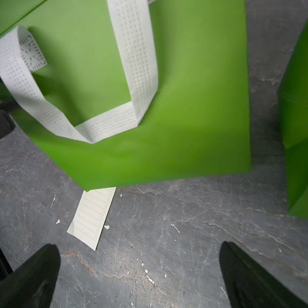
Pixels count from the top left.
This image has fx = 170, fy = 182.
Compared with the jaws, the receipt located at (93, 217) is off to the left.
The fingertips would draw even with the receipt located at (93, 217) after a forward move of 0.16 m.
